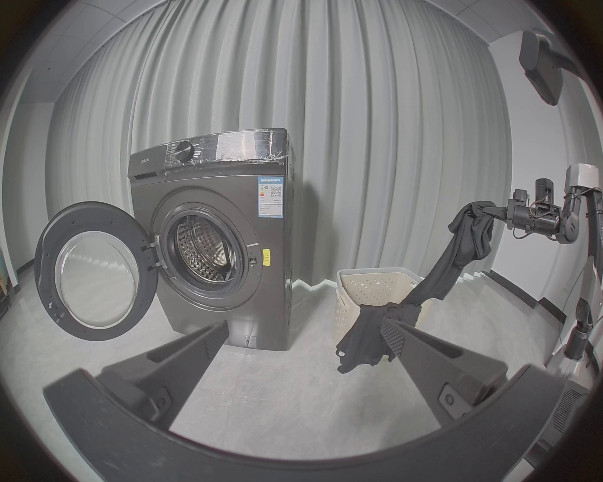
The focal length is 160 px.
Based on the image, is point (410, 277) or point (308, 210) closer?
point (410, 277)

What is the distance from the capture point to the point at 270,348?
0.630 m

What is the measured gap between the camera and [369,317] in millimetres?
443

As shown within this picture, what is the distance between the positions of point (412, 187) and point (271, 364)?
1.269 meters

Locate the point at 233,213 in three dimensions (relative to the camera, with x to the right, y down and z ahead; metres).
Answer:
(-0.195, -0.077, 0.446)

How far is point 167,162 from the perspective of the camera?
38.1 cm

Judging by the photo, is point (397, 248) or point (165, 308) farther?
point (397, 248)

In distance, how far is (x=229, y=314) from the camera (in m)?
0.564

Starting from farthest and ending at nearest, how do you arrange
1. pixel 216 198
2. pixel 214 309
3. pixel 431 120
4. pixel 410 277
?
pixel 431 120
pixel 410 277
pixel 214 309
pixel 216 198

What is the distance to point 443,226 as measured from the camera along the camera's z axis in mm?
1032

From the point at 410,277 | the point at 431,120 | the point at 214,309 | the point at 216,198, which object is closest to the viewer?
the point at 216,198

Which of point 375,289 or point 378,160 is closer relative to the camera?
point 375,289

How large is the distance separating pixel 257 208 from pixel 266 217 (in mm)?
37

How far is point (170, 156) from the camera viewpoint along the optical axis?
378 mm

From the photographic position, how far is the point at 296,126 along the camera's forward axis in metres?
0.817

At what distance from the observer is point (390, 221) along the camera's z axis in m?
1.049

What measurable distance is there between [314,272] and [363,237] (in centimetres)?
41.5

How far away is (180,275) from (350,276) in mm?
700

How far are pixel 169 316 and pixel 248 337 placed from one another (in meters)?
0.407

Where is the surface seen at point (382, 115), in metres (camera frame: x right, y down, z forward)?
(0.505, -0.769, 0.790)

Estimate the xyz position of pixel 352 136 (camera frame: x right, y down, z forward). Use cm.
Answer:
(30.5, -62.1, 85.3)

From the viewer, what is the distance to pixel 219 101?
0.729 m

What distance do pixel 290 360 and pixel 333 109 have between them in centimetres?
132.7
